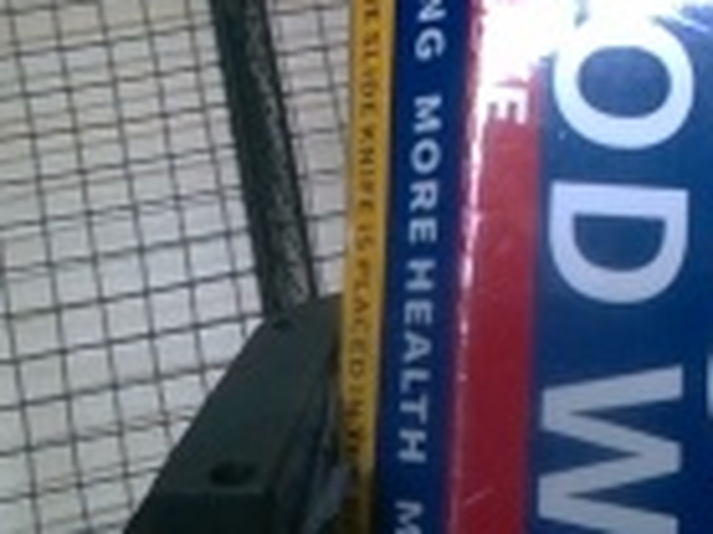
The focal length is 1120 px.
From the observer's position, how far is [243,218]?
0.373 m

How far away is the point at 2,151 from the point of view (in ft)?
1.245

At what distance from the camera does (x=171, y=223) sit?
0.374m

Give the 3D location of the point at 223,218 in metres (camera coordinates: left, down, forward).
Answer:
(0.041, -0.015, 0.373)

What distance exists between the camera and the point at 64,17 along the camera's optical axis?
387 millimetres

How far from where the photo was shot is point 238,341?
0.367 meters

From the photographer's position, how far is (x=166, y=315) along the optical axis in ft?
1.211

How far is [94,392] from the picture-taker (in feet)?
1.200

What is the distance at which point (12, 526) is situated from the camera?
14.17 inches

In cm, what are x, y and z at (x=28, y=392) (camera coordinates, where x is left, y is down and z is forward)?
(10.0, 4.0, 36.6)

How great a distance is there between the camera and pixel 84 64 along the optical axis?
0.384m
